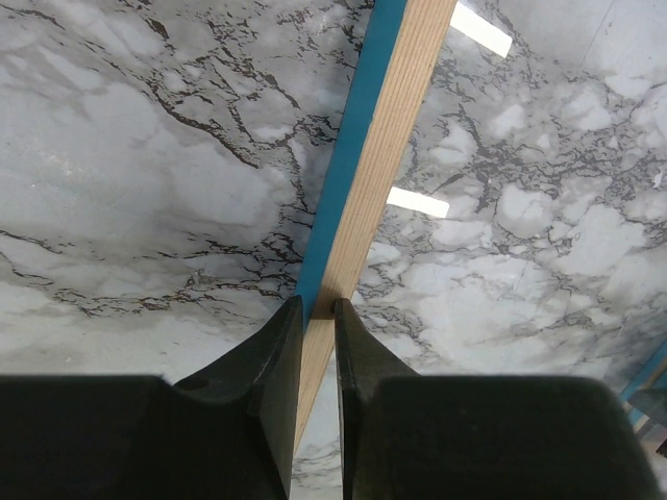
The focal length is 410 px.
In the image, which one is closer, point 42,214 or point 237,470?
point 237,470

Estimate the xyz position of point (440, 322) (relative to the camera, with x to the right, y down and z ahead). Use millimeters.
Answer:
(53, 34, 208)

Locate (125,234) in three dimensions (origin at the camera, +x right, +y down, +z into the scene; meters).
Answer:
(-0.068, -0.006, 0.130)

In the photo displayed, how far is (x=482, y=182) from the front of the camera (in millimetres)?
169

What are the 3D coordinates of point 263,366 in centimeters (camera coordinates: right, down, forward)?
(-1.5, 2.3, 8.5)

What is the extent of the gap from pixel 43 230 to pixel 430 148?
131 millimetres

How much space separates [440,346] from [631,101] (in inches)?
5.62

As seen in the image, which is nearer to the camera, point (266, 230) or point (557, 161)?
point (266, 230)

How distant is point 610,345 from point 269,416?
301mm

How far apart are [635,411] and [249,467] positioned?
40.5 centimetres

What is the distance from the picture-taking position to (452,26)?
0.429 feet

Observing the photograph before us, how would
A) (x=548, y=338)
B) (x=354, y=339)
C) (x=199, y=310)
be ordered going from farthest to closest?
(x=548, y=338), (x=199, y=310), (x=354, y=339)

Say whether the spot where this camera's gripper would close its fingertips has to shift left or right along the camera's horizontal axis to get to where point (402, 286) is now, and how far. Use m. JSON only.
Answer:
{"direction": "right", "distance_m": 0.037}

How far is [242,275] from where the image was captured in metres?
0.153

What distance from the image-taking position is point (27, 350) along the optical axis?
139mm

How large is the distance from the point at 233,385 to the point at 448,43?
4.88 inches

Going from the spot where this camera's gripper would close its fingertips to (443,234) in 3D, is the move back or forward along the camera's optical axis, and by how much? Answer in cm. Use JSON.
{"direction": "forward", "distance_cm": 2.8}

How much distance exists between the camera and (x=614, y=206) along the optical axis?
20.7 centimetres

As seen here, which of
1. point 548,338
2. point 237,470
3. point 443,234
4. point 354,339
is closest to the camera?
point 237,470

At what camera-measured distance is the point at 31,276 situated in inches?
4.98

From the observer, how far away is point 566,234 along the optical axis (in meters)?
0.206

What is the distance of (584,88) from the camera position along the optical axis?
16.1 cm

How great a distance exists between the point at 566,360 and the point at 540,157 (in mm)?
171

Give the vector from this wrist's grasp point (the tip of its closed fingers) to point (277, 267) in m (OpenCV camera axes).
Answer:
(-0.016, -0.014, 0.007)

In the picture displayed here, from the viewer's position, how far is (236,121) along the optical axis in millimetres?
123

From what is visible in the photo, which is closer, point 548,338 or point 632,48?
point 632,48

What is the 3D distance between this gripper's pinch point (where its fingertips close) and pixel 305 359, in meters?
0.025
